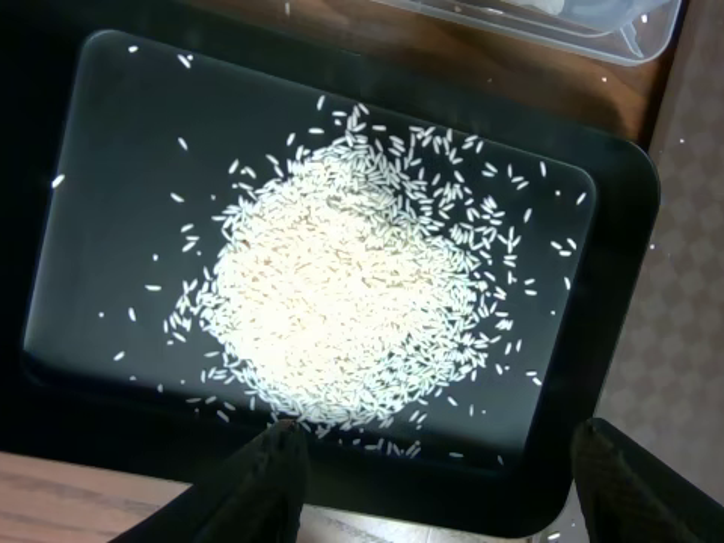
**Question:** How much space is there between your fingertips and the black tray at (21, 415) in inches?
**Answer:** 8.4 in.

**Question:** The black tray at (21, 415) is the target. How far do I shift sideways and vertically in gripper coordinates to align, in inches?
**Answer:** 7.1 in to the left / 3.0 in down.

